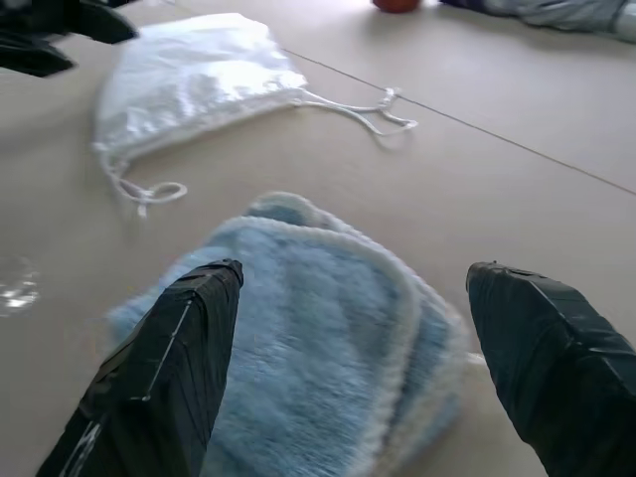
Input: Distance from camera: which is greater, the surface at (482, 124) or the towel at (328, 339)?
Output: Out of the surface at (482, 124) and the towel at (328, 339), the one further from the camera is the surface at (482, 124).
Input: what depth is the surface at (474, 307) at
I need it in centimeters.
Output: The camera is separated from the surface at (474, 307) by 9.9 centimeters.
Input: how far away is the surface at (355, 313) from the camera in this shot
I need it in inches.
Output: The surface at (355, 313) appears at a camera distance of 6.7 inches.
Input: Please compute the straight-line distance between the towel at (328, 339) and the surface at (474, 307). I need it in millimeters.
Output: The vector from the towel at (328, 339) to the surface at (474, 307) has a length of 78 millimeters.
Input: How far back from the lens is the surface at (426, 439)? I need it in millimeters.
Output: The range from the camera to the surface at (426, 439) is 158 millimeters.
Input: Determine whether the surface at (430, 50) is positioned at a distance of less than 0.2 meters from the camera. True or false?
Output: false
